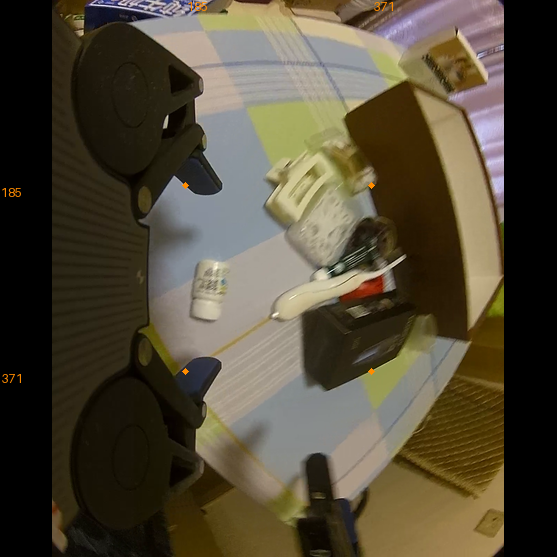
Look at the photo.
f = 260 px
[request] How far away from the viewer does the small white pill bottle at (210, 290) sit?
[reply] 20.3 cm
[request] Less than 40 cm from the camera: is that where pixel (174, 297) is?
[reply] Yes
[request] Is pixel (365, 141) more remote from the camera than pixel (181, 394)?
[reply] Yes
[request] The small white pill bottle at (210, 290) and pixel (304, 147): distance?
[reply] 20.5 cm
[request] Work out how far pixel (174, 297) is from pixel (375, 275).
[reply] 21.4 cm
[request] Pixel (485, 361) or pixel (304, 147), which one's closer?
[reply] Pixel (304, 147)
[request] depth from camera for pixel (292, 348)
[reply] 27.1 cm
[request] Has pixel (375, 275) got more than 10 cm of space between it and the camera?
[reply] Yes
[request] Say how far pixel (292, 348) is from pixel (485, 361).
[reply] 106.5 cm
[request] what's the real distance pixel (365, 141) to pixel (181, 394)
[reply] 34.2 cm
